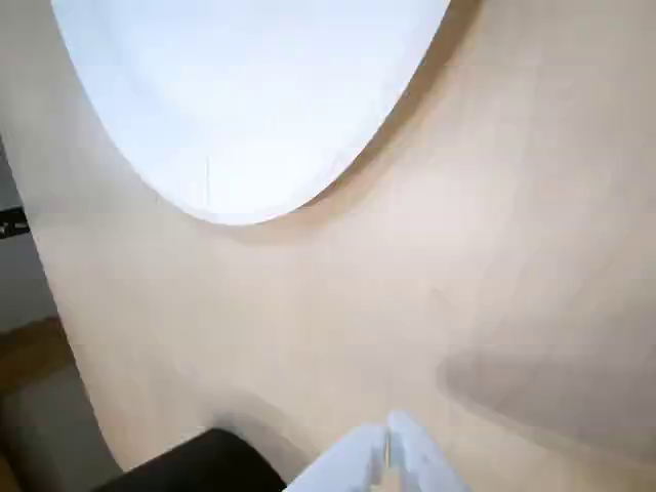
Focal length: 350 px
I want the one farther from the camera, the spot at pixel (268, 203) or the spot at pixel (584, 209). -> The spot at pixel (268, 203)
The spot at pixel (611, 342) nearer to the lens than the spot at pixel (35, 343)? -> Yes
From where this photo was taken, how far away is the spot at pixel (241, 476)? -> 16.3 centimeters
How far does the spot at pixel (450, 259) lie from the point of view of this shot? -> 8.2 centimeters
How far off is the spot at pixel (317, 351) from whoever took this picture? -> 12.0 centimeters
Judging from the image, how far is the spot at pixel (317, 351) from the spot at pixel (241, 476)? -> 8.6 centimeters
